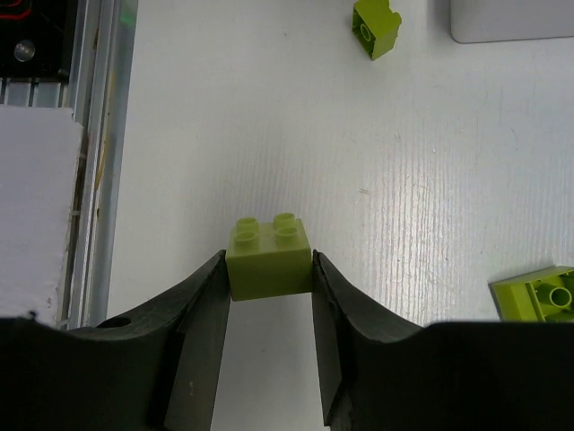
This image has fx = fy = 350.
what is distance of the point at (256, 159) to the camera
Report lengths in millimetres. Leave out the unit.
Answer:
281
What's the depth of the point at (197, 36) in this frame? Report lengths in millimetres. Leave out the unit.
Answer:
296
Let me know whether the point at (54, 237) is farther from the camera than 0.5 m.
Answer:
nope
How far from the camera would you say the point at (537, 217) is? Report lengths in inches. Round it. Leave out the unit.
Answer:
10
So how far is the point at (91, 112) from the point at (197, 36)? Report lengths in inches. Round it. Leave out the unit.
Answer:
5
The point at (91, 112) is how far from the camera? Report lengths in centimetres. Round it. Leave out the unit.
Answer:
31
